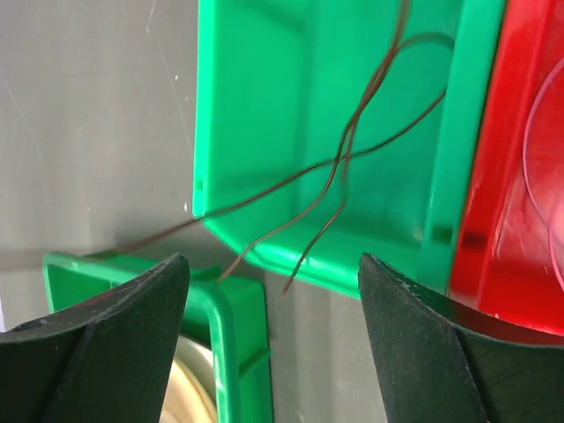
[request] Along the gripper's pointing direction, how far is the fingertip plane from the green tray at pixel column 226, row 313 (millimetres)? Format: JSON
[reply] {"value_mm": 8}
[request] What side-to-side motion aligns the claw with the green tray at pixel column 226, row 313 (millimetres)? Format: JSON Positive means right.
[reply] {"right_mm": -30}
